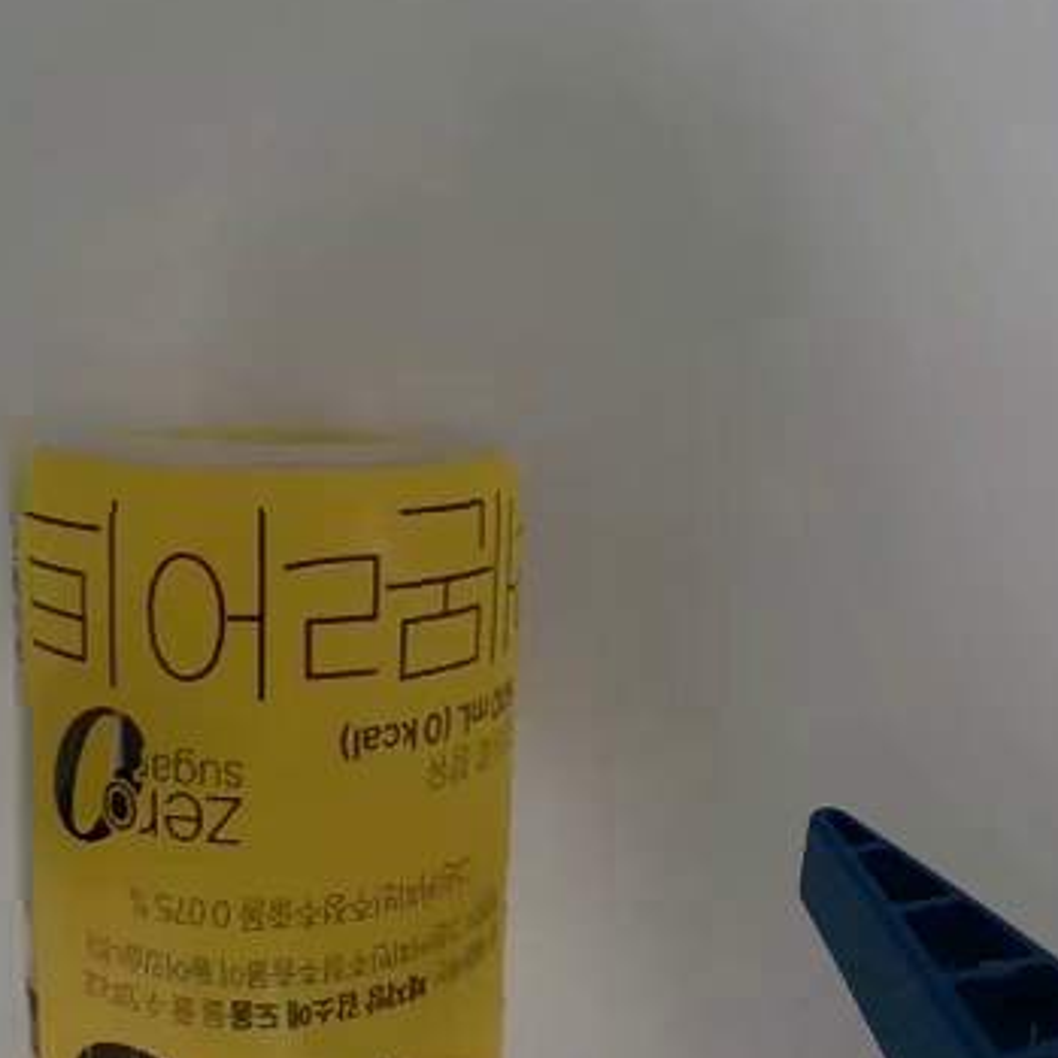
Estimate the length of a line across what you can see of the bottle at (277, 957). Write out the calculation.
True size ≈ 5.8 cm
Endpoints: (28, 957), (504, 957)
Size in pixels = 504 − 28 = 476 px
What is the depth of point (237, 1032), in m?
0.129
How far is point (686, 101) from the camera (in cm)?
17.1
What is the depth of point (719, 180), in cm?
17.3
